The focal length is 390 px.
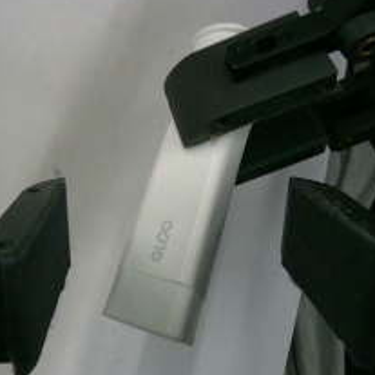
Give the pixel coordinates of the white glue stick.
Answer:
[181, 240]

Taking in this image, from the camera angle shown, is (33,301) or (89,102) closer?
(33,301)

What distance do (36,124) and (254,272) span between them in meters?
0.124

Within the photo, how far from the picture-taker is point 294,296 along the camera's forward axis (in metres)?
0.192

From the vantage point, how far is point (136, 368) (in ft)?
0.541

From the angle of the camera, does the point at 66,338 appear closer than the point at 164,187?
No

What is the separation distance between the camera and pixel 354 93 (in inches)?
5.12

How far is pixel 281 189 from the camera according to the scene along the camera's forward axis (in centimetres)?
20.6

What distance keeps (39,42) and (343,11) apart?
0.153 meters

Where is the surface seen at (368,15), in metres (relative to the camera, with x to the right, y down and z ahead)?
(0.038, -0.037, 0.087)

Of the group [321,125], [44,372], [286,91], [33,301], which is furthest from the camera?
[44,372]

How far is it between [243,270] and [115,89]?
10.8cm

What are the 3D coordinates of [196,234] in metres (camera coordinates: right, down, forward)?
(0.002, 0.011, 0.092)

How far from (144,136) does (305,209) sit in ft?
0.375

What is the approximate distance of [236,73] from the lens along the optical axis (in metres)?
0.096

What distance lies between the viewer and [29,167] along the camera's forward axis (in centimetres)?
17.4

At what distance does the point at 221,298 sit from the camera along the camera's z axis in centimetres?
18.2

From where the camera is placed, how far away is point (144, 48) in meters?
0.205
